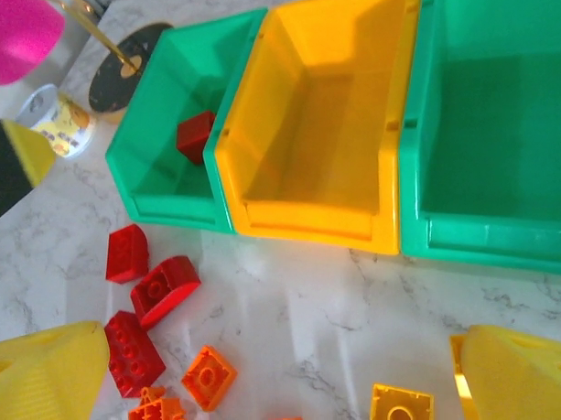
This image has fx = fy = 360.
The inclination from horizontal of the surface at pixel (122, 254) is 4°.
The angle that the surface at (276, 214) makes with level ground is 55°.
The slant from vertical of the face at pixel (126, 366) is 86°.
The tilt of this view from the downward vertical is 35°.
